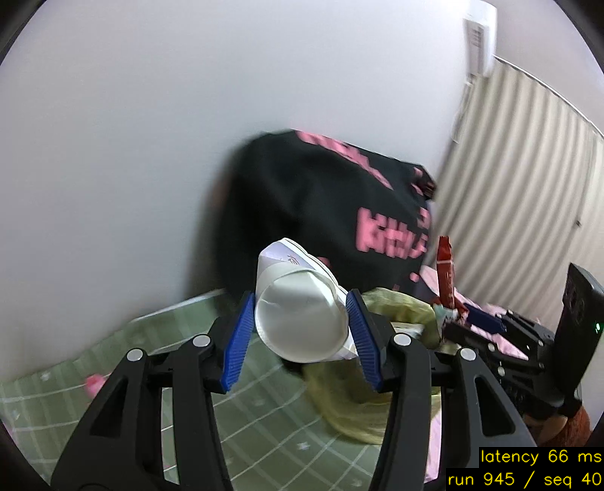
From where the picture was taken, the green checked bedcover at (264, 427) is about twenty-three centimetres away.
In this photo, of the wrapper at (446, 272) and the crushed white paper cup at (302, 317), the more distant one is the wrapper.
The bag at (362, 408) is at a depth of twenty-four centimetres.
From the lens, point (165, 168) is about nineteen centimetres away.
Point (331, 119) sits thirty-three centimetres from the camera.
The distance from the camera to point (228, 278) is twenty-eight centimetres.
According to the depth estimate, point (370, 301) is thirty-six centimetres from the camera.
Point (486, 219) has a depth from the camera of one hundred forty-seven centimetres.
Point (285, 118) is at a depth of twenty-seven centimetres.
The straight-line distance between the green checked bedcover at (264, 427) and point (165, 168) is thirty-three centimetres.
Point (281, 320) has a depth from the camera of eleven centimetres.
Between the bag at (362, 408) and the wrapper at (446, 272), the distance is twenty-one centimetres.
